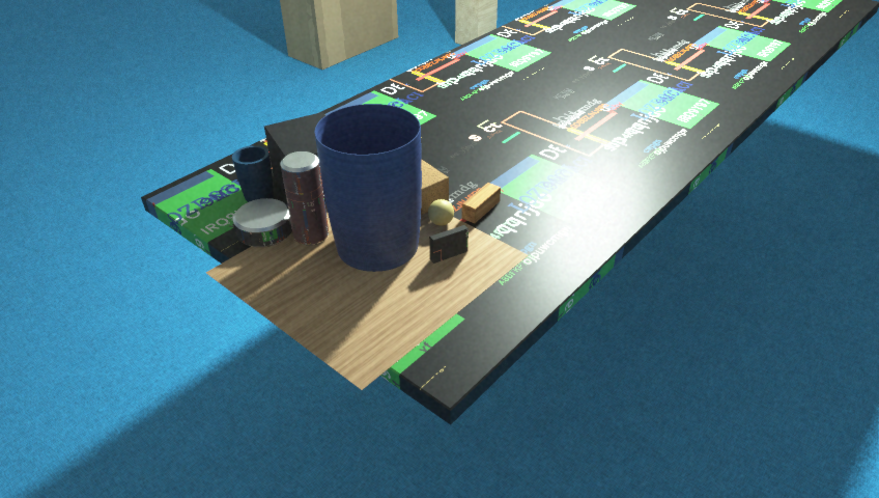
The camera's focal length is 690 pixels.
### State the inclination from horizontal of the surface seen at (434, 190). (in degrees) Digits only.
89

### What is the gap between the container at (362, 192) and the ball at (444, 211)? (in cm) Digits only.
2.6

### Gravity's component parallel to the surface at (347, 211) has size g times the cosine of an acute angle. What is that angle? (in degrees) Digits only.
2

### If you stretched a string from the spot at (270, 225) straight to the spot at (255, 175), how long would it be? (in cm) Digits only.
11.3

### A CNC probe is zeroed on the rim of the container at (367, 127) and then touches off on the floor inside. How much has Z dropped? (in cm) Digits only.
19.0

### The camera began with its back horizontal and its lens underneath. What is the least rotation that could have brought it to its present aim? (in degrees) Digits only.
51

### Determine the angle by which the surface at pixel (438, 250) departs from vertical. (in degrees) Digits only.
0

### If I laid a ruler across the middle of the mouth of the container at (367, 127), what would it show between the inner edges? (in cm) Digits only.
13.5

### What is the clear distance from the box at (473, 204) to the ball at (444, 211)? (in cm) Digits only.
1.4

